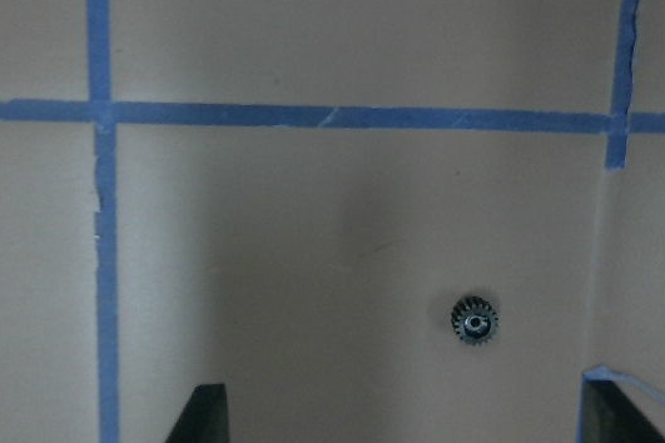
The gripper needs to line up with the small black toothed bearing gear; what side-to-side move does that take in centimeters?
4.6 right
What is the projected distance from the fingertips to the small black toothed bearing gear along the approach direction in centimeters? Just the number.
12.4
